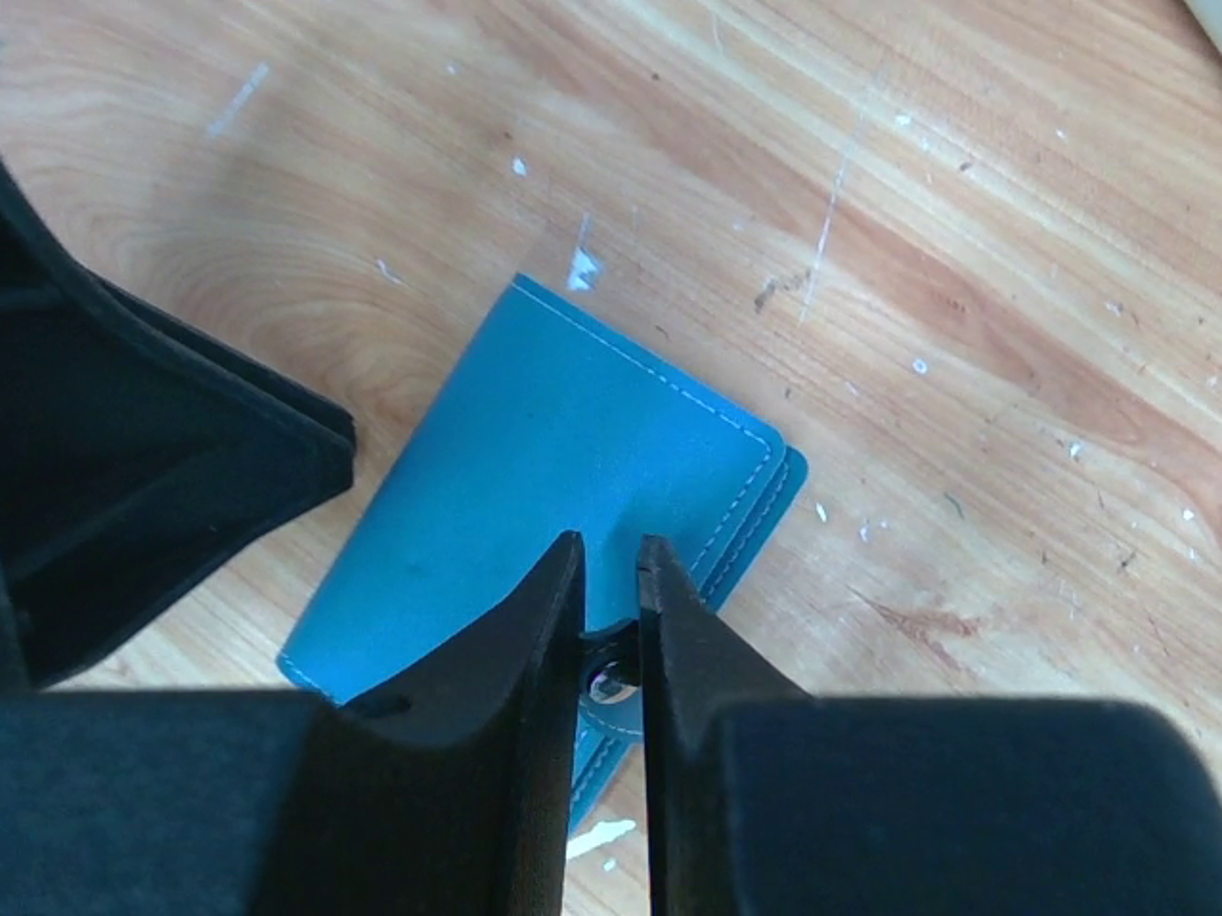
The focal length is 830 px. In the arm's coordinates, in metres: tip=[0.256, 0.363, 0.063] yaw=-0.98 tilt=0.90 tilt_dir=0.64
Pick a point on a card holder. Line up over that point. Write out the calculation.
Card holder: at (553, 458)
Going straight down, the gripper lands at: (635, 541)
Offset right in the picture ≈ -0.016 m
Offset up in the picture ≈ 0.019 m
Picture right, in the arm's axes = (cos(yaw), sin(yaw)) = (cos(-0.98), sin(-0.98)) = (0.557, -0.830)
Picture up, in the arm's axes = (-sin(yaw), cos(yaw)) = (0.830, 0.557)
Move = offset right × picture right + offset up × picture up = -0.016 × (0.557, -0.830) + 0.019 × (0.830, 0.557) = (0.007, 0.024) m
Goal = tip + move = (0.256, 0.363) + (0.007, 0.024) = (0.263, 0.387) m
Distance to move = √(0.007² + 0.024²) = 0.025 m
Lined up before moving (within 0.02 m)? 0.025 ≥ 0.02, so no
